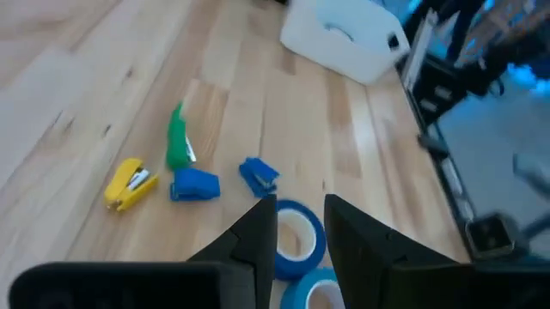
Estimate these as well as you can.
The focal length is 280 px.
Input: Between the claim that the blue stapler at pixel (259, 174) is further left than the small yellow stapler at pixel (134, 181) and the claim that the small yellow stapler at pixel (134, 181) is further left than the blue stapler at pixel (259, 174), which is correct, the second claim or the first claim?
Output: The second claim
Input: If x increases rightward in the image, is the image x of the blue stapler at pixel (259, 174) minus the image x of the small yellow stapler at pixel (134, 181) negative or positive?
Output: Positive
